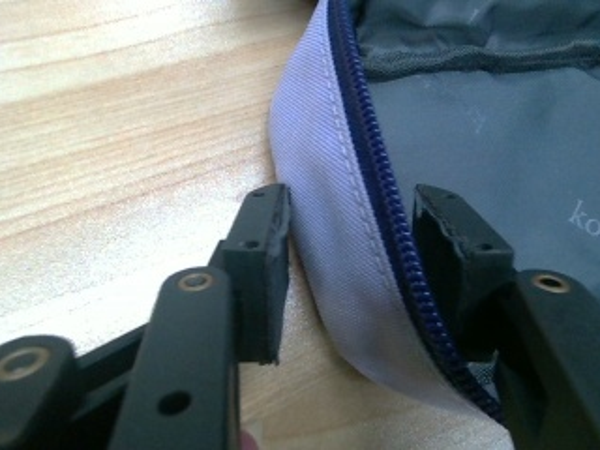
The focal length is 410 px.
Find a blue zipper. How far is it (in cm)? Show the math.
Position in the image: (360, 117)
Opposite edges: (328, 28), (468, 398)
Apparent size = sqrt((468 - 328)^2 + (398 - 28)^2) = 396 px
Real size ≈ 7.1 cm
Distance from the camera = focal length * real size / apparent size = 410 * 7.1 / 396 = 7.4 cm
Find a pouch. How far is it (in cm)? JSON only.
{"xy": [535, 105], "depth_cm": 14.0}
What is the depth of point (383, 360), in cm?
7.8
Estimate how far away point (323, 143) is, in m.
0.078
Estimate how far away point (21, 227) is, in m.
0.097
